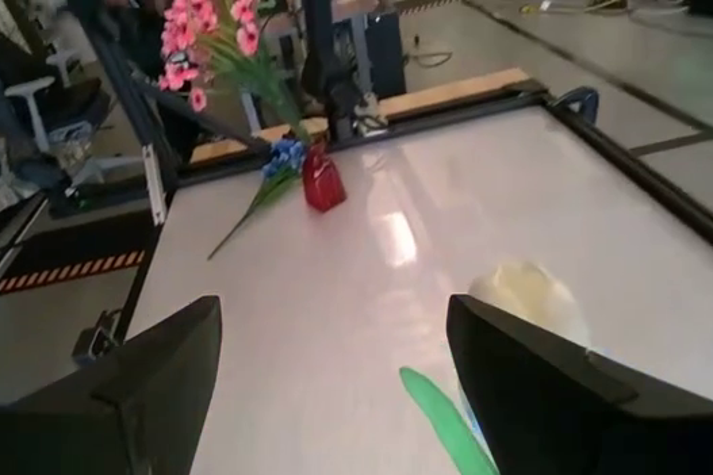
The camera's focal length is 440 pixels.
**Figure out whether the pink bloom @ (246, 35) or the red vase @ (321, 177) is nearer the camera.**
pink bloom

**Grasp planning: width of the red vase @ (321, 177)? (in cm) Digits only.**
5.7

**From the image, estimate how long the red vase @ (321, 177) really is. (in cm) Digits only.**
9.8

